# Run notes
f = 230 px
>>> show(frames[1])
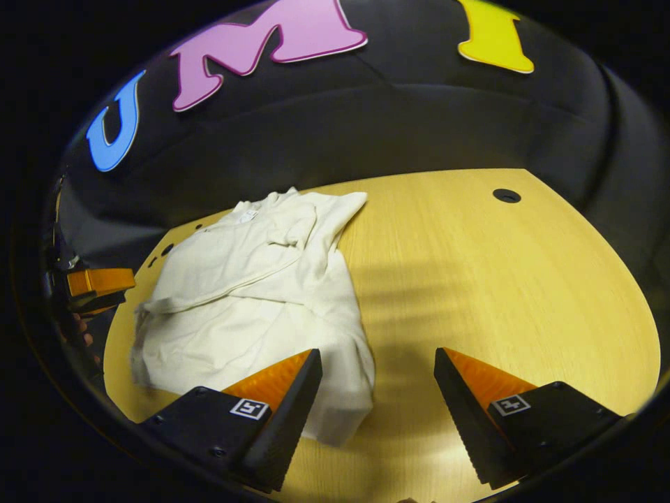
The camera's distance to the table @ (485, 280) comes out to 20.9 centimeters.
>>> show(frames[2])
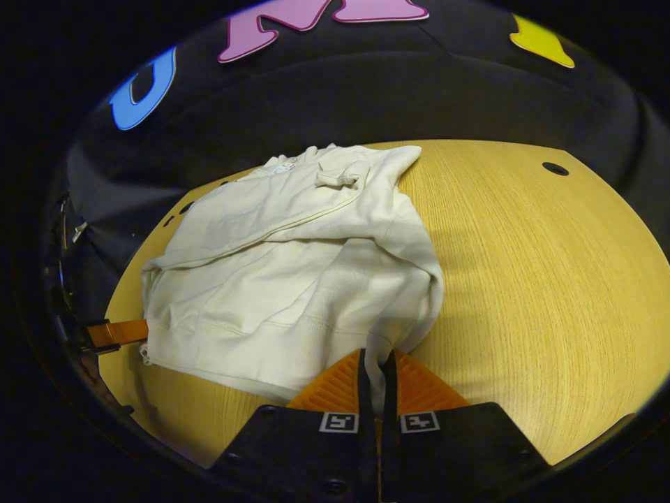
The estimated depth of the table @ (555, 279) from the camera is 13.0 centimeters.
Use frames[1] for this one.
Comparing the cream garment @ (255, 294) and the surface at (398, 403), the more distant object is the cream garment @ (255, 294).
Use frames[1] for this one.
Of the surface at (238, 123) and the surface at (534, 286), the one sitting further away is the surface at (238, 123).
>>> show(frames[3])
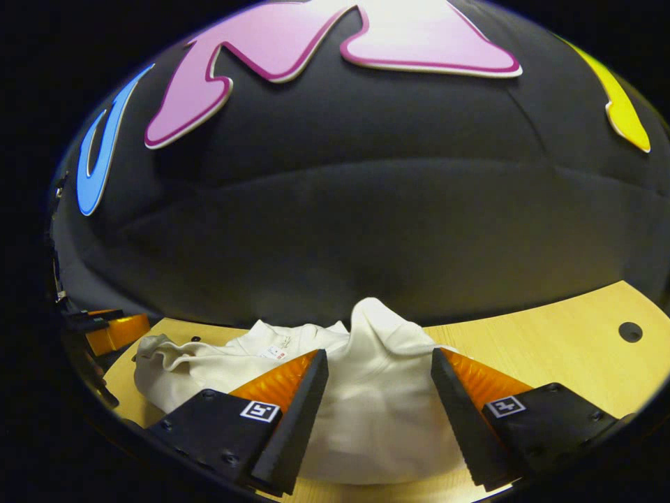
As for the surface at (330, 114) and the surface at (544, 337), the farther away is the surface at (544, 337).
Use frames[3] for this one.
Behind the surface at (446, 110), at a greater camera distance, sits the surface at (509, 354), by 5.6 centimeters.
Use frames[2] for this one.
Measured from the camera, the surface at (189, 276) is 28.3 centimeters away.
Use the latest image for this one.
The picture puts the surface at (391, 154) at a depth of 15.0 centimeters.
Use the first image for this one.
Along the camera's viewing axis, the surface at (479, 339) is 16.4 centimeters out.
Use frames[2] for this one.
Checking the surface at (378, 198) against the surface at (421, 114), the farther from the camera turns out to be the surface at (421, 114).
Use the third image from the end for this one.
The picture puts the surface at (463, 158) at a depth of 39.1 centimeters.
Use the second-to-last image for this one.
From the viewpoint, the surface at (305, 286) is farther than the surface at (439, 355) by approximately 8.1 centimeters.
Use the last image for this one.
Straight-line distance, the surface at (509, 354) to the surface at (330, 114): 32.8 centimeters.
